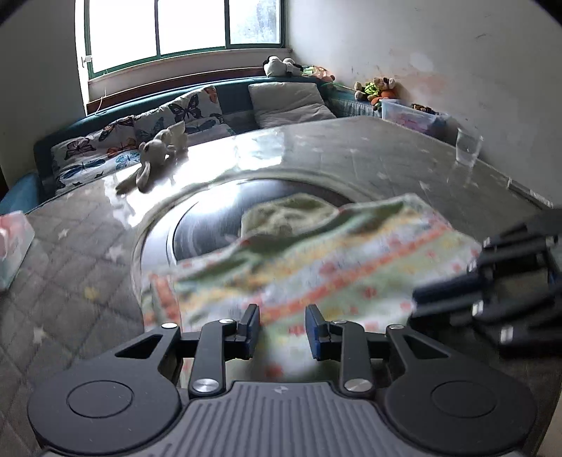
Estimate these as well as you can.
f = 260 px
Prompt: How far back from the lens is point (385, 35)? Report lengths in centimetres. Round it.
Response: 141

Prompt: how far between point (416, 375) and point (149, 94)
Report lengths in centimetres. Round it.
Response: 209

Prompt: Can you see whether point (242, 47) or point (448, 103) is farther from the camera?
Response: point (242, 47)

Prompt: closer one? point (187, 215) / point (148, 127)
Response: point (187, 215)

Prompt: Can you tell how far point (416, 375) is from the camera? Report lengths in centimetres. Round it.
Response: 6

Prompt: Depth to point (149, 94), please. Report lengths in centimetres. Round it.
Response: 148

